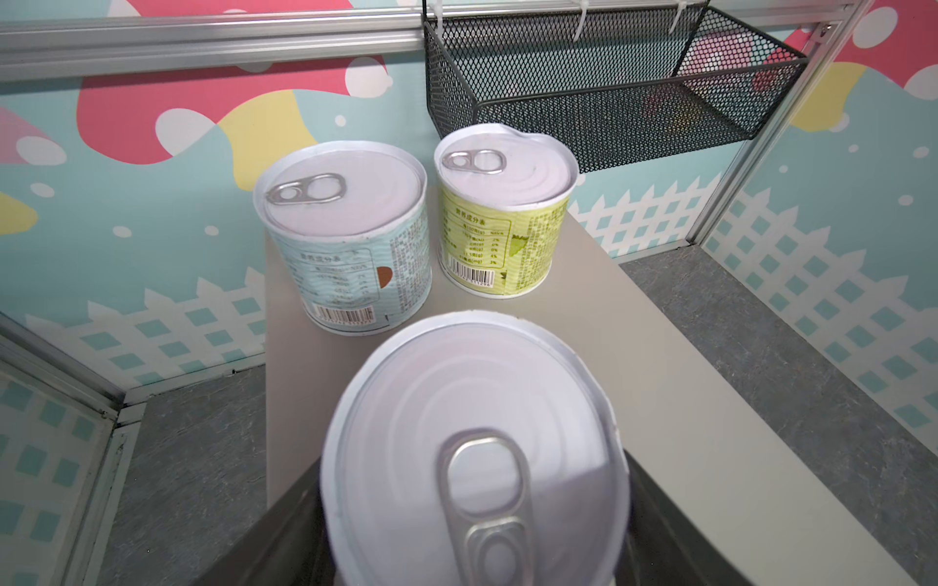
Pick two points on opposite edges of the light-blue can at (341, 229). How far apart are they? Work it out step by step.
Real size ≈ 9.4 cm
Edges: (336, 141), (349, 335)
Apparent size = √((349 - 336)² + (335 - 141)²) = 194 px
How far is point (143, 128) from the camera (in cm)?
32.6
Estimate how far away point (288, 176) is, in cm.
15.2
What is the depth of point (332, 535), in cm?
6.6
